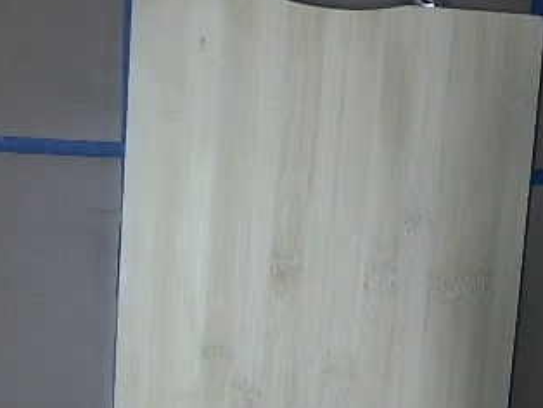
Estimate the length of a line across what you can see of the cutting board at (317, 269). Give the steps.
Actual size ≈ 24.3 cm
Opposite edges: (121, 253), (517, 286)
Apparent size = √((517 - 121)² + (286 - 253)²) = 397 px
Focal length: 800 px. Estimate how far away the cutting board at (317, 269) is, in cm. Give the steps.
Depth = focal length × actual size / apparent size = 800 × 24.3 / 397 = 49.0 cm
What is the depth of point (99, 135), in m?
0.49
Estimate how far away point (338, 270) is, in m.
0.49
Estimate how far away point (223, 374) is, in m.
0.50
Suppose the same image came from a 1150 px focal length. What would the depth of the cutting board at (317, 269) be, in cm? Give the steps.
Depth = focal length × actual size / apparent size = 1150 × 24.3 / 397 = 70.4 cm
